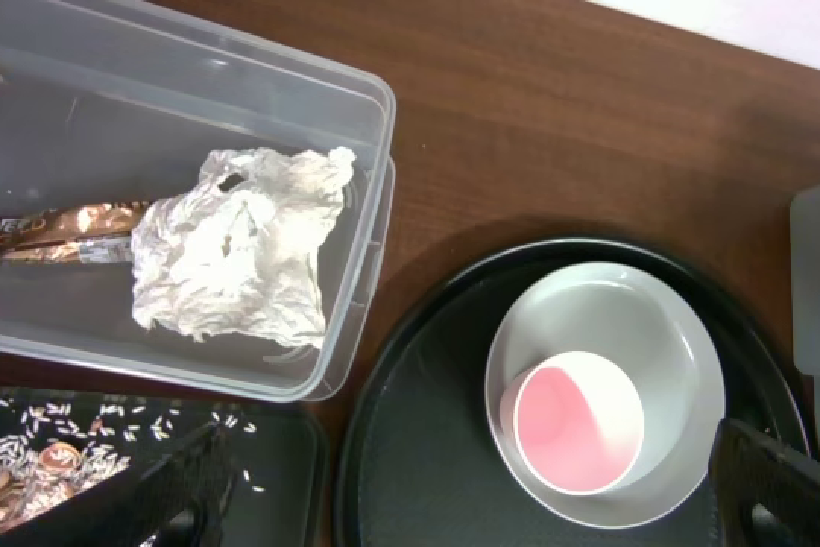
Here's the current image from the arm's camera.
**What lateral offset separates the pink cup from the gripper's fingertips?**
2.2 inches to the right

**Along the direction of approach, how far does the pink cup lie ahead of the tips?**
approx. 6.0 inches

